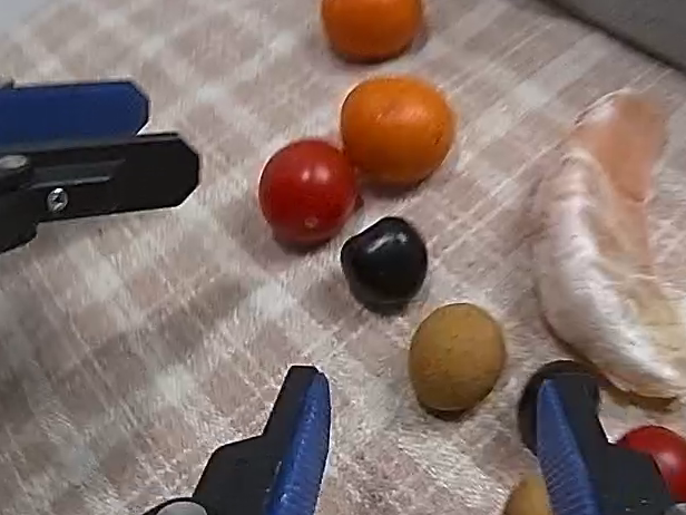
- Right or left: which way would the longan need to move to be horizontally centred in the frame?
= left
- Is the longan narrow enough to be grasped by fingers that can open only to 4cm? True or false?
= True.
